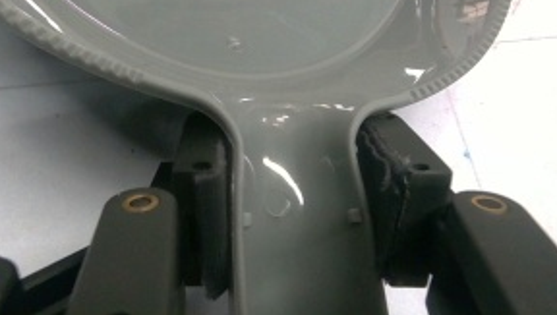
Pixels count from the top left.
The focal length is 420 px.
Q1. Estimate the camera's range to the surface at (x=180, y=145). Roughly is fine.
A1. about 9 centimetres

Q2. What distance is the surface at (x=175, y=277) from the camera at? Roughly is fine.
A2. about 6 centimetres

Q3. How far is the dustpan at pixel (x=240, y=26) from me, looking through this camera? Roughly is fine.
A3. about 13 centimetres

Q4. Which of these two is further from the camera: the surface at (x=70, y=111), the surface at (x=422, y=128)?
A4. the surface at (x=422, y=128)

